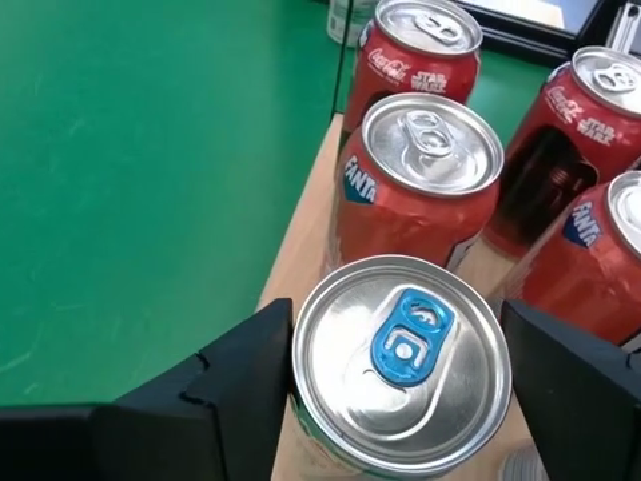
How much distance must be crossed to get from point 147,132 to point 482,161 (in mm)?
309

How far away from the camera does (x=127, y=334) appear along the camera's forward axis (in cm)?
27.9

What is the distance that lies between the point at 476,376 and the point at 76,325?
0.259m

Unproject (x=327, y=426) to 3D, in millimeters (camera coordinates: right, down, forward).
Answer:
(2, 40, 93)

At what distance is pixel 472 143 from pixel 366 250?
0.059 metres

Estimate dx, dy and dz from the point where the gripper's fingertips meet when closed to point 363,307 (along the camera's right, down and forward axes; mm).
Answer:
(-9, -3, 3)

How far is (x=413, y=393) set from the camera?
100 mm

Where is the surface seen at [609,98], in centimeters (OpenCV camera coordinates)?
(13.9, -6.8, 19.5)

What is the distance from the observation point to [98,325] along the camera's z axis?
281mm

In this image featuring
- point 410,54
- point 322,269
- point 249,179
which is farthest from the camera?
point 249,179

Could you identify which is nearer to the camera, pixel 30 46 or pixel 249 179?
pixel 249 179

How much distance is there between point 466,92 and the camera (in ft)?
0.701

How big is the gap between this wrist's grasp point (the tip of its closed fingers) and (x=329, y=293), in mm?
19

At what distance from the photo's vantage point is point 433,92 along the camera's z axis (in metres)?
0.206

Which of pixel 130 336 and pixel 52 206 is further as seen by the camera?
pixel 52 206

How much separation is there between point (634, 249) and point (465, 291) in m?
0.076

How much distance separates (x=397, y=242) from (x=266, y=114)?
0.946 ft

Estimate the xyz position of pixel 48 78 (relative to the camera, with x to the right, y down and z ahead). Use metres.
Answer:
(-0.241, -0.145, 0.406)

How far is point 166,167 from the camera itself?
36.0 cm

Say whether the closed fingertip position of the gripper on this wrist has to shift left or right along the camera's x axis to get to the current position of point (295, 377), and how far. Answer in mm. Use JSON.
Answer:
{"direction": "left", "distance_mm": 25}

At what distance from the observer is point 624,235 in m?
0.144

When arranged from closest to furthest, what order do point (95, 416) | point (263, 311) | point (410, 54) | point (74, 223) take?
point (95, 416), point (263, 311), point (410, 54), point (74, 223)

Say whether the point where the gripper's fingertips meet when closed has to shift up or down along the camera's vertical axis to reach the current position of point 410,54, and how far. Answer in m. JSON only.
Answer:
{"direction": "up", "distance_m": 0.108}

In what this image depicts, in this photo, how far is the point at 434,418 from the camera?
9.7 cm

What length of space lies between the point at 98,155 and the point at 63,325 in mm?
146

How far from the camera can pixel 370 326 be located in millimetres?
108

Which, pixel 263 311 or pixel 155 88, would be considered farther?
pixel 155 88
